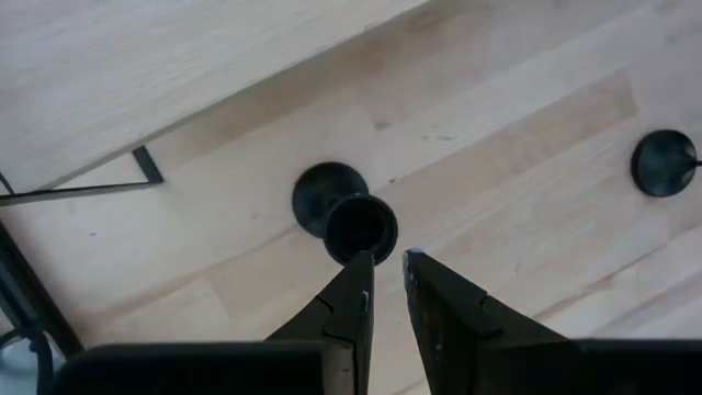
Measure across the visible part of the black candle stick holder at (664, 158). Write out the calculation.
Actual size ≈ 6.8 cm
Opposite edges: (647, 194), (680, 133)
Size in the image = √((680 − 647)² + (194 − 133)²) = 69 px
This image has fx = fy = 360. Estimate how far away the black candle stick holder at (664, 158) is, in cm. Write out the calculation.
Distance = focal length × actual size / size in the image = 360 × 6.8 / 69 = 35.5 cm
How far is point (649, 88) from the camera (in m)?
0.35
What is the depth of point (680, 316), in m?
0.39
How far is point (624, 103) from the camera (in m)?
0.35
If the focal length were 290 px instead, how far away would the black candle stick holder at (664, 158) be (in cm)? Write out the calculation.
Distance = focal length × actual size / size in the image = 290 × 6.8 / 69 = 28.6 cm
